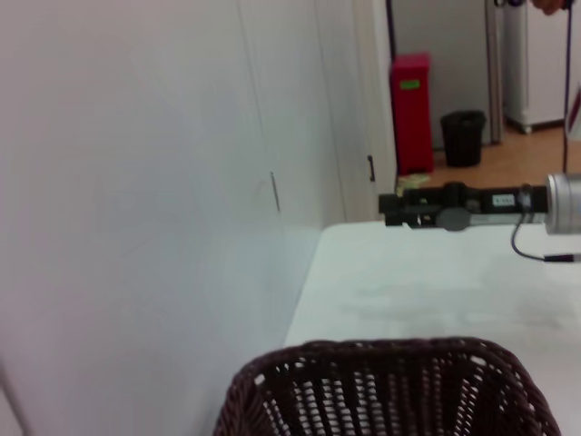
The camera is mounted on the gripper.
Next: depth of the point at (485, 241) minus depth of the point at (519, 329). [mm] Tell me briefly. Around 171 mm deeper.
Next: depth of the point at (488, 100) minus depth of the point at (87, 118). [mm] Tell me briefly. Around 1884 mm deeper.
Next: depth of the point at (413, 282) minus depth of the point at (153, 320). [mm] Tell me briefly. Around 303 mm deeper.
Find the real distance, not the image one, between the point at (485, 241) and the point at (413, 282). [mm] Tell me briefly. 131 mm or so.
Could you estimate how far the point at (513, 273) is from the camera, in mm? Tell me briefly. Its depth is about 638 mm.
